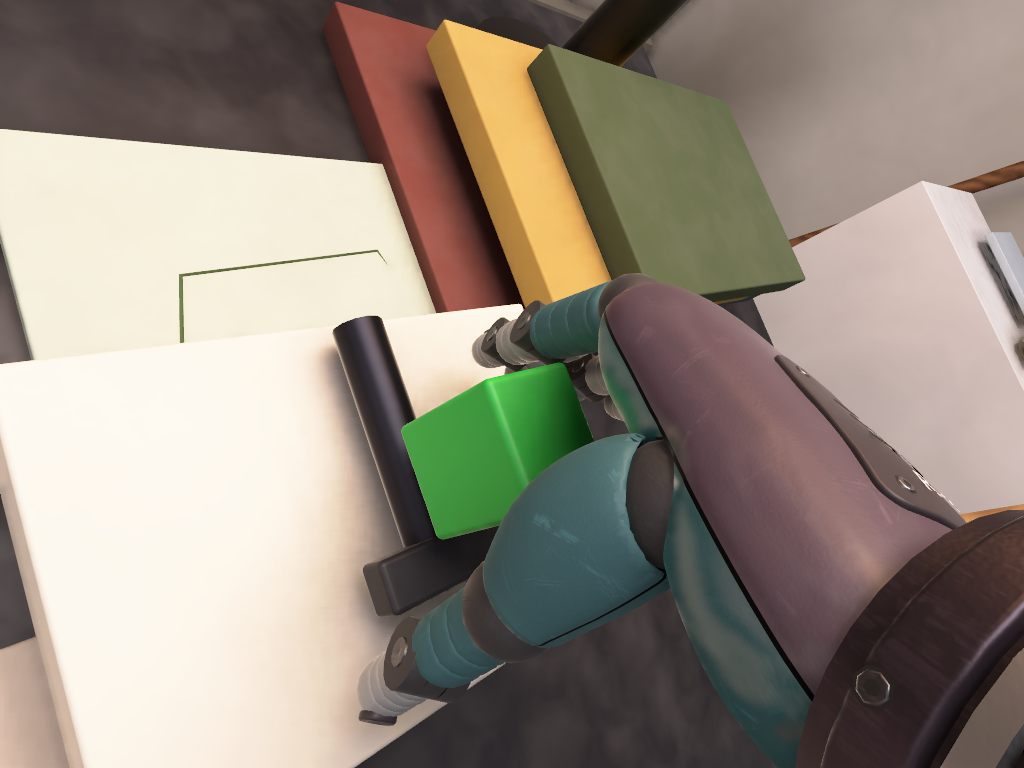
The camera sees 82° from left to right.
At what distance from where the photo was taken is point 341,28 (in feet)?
1.342

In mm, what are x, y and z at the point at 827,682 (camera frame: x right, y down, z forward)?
(35, 33, 65)

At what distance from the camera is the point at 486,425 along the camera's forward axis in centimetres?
14.4

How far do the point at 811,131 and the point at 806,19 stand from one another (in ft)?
1.297

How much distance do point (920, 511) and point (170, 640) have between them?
174mm

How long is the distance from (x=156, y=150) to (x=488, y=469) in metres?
0.281

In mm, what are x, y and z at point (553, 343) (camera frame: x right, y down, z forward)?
(12, -12, 168)

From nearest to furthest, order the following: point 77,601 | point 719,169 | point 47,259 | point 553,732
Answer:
1. point 77,601
2. point 47,259
3. point 553,732
4. point 719,169

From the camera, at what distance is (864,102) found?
2.083m

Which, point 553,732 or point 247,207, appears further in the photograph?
point 553,732

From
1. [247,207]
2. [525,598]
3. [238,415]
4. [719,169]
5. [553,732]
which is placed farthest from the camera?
[719,169]

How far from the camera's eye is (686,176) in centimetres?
48.2

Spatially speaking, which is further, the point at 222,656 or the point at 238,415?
the point at 238,415

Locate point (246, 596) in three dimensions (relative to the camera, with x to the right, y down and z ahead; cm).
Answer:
(-7.8, 6.2, 17.3)

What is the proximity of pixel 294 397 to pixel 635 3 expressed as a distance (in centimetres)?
43.6

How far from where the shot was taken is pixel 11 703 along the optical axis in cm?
21.1

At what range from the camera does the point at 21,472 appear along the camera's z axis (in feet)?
0.493

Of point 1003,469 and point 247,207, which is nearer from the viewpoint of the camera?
point 247,207

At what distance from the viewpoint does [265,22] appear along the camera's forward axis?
398mm

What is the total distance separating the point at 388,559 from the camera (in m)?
0.178

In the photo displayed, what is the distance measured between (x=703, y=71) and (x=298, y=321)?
265.6cm

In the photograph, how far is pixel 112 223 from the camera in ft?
0.927

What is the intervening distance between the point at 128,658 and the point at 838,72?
2.633 meters
